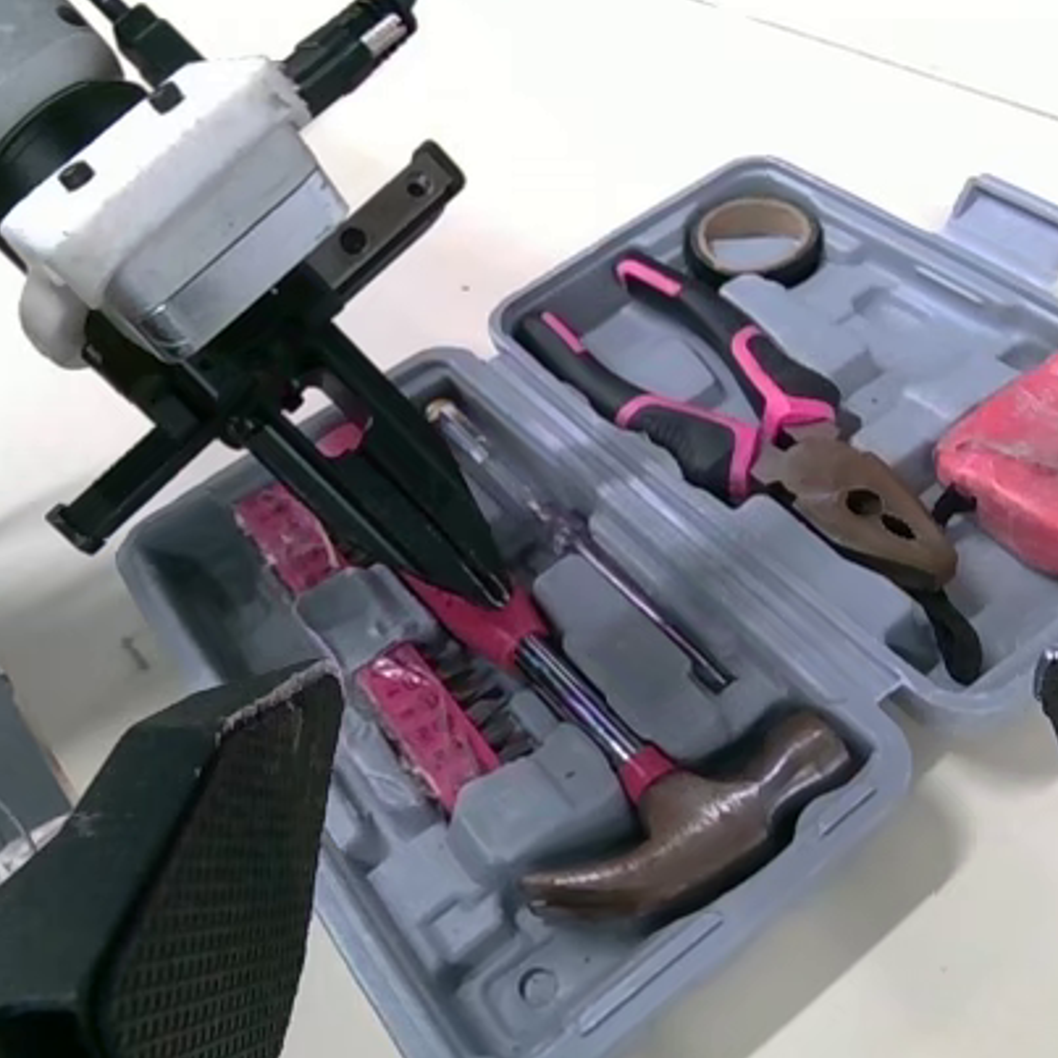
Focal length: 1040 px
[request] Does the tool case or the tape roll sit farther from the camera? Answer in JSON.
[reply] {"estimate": "tape roll"}
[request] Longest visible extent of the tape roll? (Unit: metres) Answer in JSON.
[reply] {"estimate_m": 0.044}
